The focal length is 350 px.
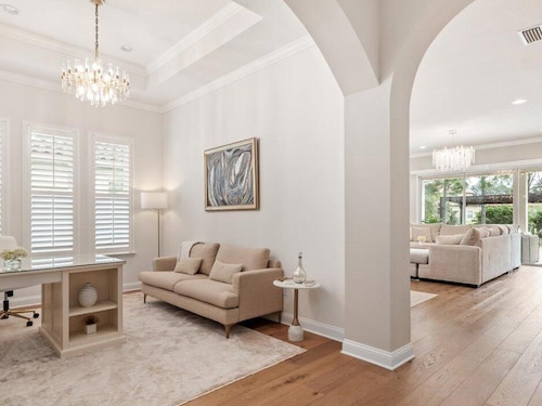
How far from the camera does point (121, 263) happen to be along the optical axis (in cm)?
331

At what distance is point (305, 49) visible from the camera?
12.4 feet

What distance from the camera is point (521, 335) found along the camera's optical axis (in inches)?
137

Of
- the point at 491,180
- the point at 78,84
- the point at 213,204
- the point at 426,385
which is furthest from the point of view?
the point at 491,180

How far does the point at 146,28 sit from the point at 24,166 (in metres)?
2.52

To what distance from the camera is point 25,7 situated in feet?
12.0

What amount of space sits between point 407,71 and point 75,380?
11.4ft

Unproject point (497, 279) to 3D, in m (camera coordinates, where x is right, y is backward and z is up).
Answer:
(4.19, -6.61, -1.43)

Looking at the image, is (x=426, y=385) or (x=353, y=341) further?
(x=353, y=341)

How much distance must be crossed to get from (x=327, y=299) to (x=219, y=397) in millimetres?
1570

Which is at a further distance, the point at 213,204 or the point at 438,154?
the point at 438,154

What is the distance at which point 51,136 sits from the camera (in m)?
4.97

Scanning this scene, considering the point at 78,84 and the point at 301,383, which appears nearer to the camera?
the point at 301,383

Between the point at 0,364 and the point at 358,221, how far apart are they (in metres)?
3.15

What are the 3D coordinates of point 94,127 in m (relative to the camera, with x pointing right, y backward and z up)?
(-2.71, -5.38, 1.16)

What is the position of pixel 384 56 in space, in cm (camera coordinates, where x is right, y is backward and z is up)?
(89, -282, 115)

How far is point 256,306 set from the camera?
11.8 feet

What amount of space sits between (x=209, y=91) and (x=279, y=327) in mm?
3384

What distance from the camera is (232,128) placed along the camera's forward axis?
473cm

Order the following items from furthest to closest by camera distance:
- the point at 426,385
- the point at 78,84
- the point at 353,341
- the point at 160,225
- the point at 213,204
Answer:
1. the point at 160,225
2. the point at 213,204
3. the point at 78,84
4. the point at 353,341
5. the point at 426,385

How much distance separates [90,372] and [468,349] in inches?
125

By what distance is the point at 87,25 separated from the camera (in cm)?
403

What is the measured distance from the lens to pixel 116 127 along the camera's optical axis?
5619 mm
